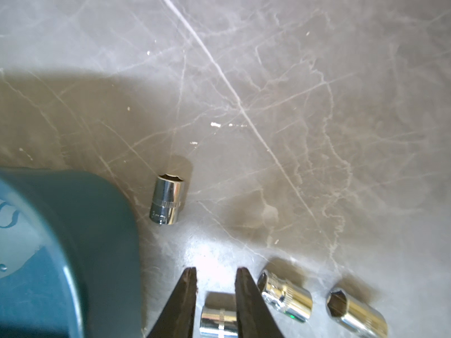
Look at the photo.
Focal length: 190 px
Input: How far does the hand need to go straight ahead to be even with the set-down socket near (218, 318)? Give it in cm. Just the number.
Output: 0.8
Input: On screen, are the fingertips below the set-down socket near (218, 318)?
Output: no
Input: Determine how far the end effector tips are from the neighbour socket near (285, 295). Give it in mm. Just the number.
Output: 50
